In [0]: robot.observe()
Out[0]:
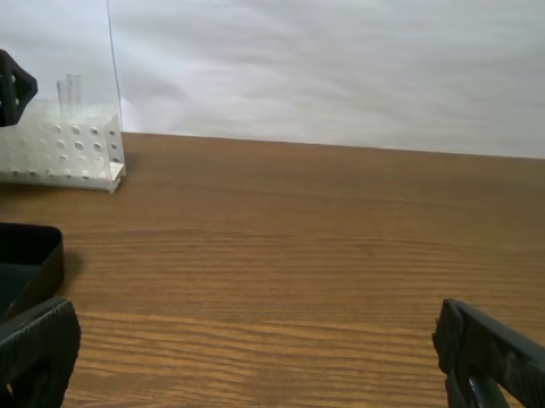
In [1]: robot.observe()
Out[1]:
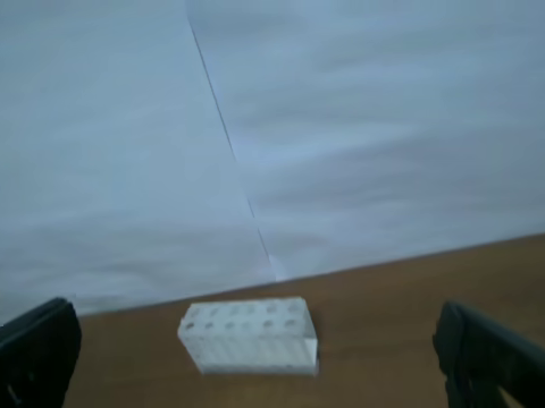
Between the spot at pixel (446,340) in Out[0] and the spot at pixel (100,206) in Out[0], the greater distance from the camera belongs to the spot at pixel (100,206) in Out[0].
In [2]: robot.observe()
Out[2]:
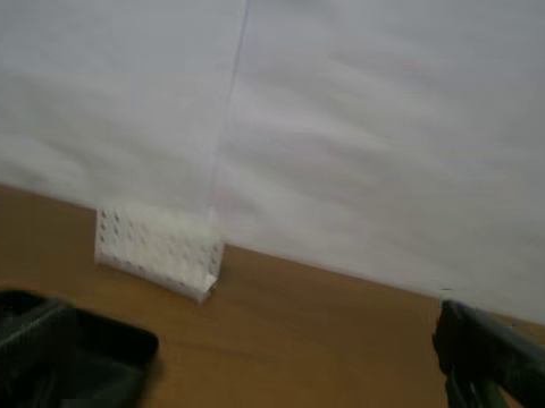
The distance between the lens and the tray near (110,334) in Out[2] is 0.359 m.
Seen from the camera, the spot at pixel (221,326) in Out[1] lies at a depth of 0.492 m.
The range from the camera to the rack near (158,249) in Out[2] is 0.495 m.
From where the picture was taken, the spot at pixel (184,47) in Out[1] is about 0.481 m away.
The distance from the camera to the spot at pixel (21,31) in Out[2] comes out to 0.613 m.
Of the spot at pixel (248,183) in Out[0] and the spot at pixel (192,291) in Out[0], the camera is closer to the spot at pixel (192,291) in Out[0].
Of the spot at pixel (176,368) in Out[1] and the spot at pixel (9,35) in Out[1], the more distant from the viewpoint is the spot at pixel (176,368) in Out[1].
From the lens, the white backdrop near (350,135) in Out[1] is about 0.536 m away.
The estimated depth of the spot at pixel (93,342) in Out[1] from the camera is 0.664 m.
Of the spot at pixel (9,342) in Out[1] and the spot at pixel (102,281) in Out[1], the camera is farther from the spot at pixel (102,281) in Out[1].
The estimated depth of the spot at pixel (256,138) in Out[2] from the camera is 0.627 m.
